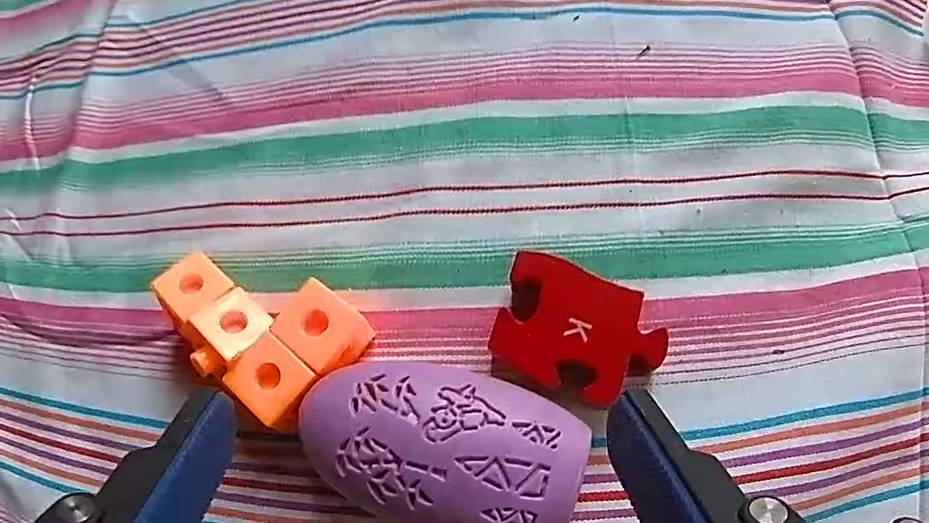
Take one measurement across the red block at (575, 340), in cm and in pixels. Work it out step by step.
Actual size ~ 3.1 cm
Edges: (555, 390), (602, 279)
Apparent size = sqrt((602 - 555)**2 + (390 - 279)**2) = 121 px
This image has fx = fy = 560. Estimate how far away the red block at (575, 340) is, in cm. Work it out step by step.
Depth = focal length * actual size / apparent size = 560 * 3.1 / 121 = 14.3 cm
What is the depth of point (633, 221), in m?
0.160
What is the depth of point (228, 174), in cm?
19.4
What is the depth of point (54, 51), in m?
0.244
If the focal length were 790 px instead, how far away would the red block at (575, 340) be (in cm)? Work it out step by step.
Depth = focal length * actual size / apparent size = 790 * 3.1 / 121 = 20.2 cm
